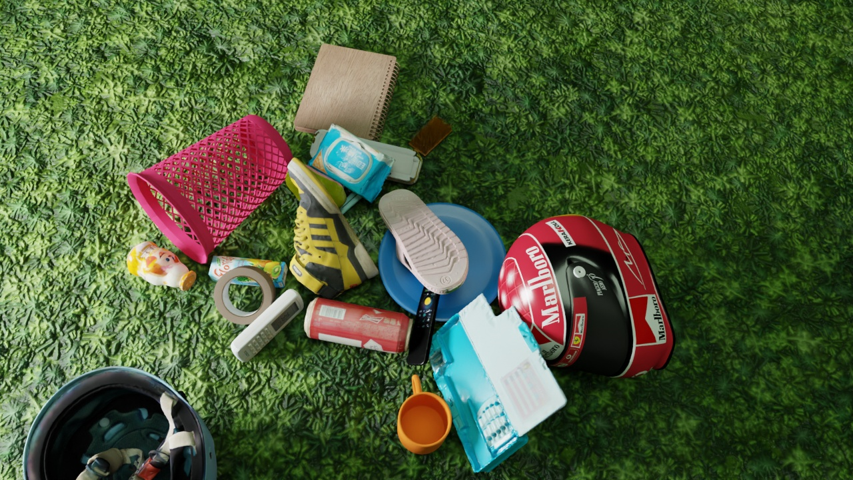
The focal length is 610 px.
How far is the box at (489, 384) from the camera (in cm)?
90.4
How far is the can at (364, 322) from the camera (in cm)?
99.4
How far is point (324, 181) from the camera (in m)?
1.047
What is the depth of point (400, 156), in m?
1.126
